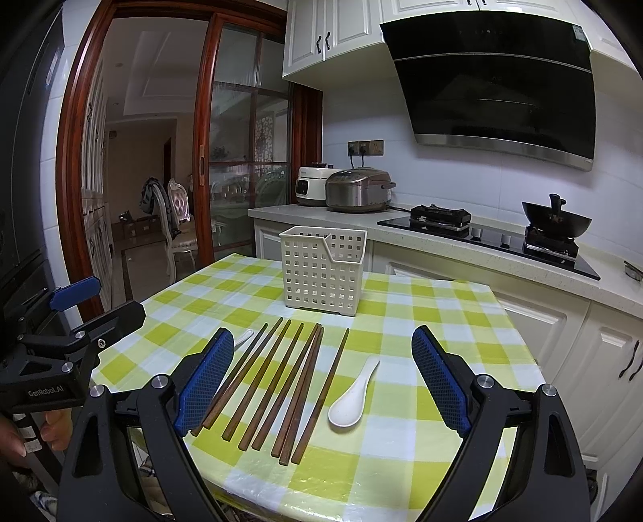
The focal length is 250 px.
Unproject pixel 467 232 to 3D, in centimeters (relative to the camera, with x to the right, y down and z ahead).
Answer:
(51.2, -11.7, 76.7)

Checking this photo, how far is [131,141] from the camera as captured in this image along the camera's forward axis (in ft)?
11.34

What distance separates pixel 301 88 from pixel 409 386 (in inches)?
71.25

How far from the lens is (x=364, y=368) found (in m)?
0.31

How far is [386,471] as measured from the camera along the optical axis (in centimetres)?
17.3

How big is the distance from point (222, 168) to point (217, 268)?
2.819 ft

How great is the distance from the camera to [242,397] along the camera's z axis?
0.26 metres

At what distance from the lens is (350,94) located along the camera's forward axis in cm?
131.3

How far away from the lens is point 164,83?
2.59m

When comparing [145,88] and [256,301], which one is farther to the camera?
[145,88]

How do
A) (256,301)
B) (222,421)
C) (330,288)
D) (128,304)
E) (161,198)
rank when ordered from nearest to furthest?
(128,304) → (222,421) → (330,288) → (256,301) → (161,198)

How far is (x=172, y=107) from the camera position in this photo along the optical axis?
328.6 cm

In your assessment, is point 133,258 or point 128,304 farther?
point 133,258

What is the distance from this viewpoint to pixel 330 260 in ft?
1.40

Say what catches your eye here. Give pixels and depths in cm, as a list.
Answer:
- green-checked tablecloth (426, 317): 44.7 cm
- cream perforated utensil basket (324, 273): 44.2 cm

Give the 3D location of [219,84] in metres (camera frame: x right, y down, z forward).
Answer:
(-0.596, -1.042, 1.058)

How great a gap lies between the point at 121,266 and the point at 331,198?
341.1 centimetres

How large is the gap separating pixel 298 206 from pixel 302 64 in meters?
0.87
